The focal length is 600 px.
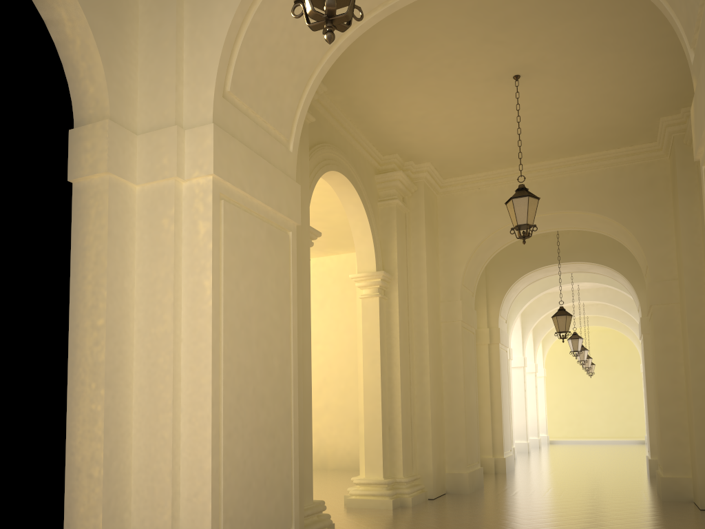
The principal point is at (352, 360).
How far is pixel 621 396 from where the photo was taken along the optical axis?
35.6 m

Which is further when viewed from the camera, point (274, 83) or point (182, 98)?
point (274, 83)

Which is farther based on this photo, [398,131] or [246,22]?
[398,131]

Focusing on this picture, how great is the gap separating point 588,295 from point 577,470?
391 inches

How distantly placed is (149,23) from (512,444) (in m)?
18.9

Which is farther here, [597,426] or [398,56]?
[597,426]

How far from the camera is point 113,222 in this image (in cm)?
482

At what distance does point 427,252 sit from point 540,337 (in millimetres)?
18304

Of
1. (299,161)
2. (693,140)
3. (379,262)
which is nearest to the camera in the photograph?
(693,140)

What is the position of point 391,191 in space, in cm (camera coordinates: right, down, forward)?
(75, -325, 1162)

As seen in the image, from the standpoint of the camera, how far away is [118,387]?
4.77m

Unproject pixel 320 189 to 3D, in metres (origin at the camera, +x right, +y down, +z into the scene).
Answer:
(-0.72, -3.84, 13.53)

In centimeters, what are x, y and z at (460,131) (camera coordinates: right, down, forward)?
(190, -405, 1064)

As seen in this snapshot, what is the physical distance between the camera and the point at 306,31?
221 inches

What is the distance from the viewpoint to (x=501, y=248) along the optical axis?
45.1ft

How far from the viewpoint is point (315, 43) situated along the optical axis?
579cm

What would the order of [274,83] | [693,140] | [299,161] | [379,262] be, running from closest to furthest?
1. [693,140]
2. [274,83]
3. [299,161]
4. [379,262]

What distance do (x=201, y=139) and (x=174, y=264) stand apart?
105 centimetres

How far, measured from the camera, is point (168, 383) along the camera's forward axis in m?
4.77

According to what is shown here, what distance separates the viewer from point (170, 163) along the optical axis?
16.1 feet

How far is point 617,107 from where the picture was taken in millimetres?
9907

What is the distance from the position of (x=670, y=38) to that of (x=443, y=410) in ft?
24.3

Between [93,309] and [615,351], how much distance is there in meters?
35.9
